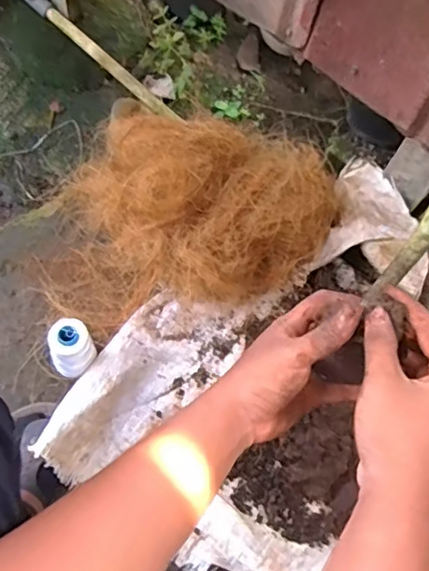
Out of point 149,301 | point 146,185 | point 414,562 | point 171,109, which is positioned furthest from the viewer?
point 171,109

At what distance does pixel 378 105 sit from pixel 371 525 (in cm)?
53.3

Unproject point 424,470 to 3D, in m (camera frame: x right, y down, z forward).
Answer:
(0.129, 0.113, 0.348)

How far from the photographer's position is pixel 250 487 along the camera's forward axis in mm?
734

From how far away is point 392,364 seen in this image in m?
0.39

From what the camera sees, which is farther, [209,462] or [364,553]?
[209,462]

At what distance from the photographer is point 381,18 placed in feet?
2.08

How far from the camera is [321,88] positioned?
3.347ft

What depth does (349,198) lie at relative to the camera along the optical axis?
88.4 cm

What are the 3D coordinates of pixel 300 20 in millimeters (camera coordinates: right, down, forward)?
(110, -339, 693)

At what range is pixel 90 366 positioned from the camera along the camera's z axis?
740 millimetres

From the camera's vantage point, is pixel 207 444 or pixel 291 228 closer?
pixel 207 444

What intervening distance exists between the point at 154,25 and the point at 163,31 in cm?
1.8

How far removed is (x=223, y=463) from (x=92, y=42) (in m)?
0.77

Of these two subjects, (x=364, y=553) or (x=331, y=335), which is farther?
(x=331, y=335)

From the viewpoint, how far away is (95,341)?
2.551 ft

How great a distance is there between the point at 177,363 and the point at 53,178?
0.37m

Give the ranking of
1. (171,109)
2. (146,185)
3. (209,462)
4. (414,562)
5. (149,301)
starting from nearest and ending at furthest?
(414,562) < (209,462) < (146,185) < (149,301) < (171,109)

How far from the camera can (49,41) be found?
93.0 cm

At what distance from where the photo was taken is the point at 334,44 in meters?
0.69

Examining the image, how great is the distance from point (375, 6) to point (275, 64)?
0.42 meters

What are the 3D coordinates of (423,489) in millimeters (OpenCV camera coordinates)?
(127, 124, 346)

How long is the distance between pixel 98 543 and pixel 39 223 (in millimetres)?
596
